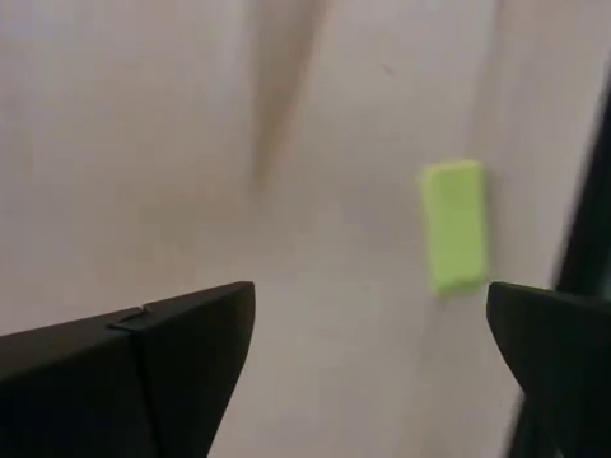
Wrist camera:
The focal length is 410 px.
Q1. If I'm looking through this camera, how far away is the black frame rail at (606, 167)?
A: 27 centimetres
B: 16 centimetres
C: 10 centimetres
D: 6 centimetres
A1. B

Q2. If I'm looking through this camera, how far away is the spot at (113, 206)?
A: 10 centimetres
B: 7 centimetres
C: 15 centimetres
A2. C

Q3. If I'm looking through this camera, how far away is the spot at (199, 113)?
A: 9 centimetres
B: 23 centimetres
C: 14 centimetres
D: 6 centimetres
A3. C

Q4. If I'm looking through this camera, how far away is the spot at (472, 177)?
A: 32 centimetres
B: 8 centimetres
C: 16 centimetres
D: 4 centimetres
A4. C

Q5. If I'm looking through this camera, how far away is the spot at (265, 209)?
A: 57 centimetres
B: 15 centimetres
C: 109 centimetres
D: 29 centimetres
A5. B

